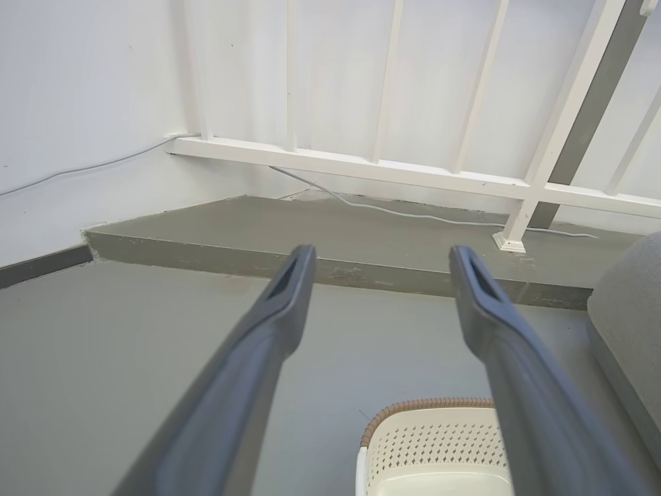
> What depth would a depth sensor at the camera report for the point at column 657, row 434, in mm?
436 millimeters, roughly.
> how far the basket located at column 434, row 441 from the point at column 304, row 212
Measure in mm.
Roughly 628 millimeters in a straight line.
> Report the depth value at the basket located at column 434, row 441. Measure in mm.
Depth: 464 millimeters.
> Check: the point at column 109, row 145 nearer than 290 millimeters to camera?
no
